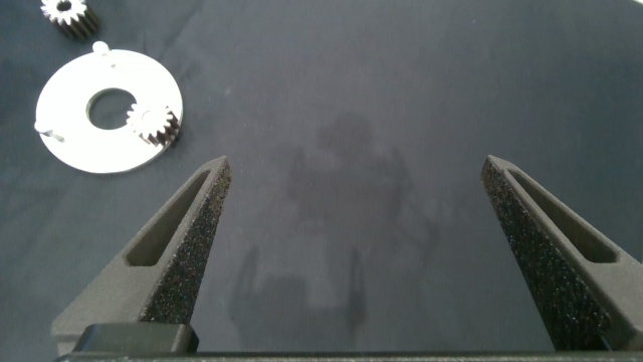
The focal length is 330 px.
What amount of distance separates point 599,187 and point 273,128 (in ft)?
1.323

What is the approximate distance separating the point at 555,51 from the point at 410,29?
0.685ft

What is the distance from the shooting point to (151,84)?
1.153 ft

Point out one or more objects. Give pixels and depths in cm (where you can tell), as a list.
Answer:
- disc [60,131]: 32.3 cm
- loose gear [66,15]

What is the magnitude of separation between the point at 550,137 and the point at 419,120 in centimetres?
17.3

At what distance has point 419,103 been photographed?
39.8 cm

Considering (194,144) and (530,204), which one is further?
(194,144)

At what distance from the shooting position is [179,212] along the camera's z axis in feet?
0.314

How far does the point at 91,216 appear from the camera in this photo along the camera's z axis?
1.038ft

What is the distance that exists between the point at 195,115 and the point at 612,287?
1.200 feet

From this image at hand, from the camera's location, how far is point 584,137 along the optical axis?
417 mm

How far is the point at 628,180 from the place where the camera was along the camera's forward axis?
1.338 ft

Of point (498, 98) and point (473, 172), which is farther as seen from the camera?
point (498, 98)

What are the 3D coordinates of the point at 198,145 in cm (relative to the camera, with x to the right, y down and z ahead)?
(-13.7, -3.9, 34.9)

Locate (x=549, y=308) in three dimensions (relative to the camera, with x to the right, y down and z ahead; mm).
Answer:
(59, 34, 86)

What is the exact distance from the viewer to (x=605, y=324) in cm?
6.8

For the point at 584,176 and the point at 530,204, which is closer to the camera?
the point at 530,204

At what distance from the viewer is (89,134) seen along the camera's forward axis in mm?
327
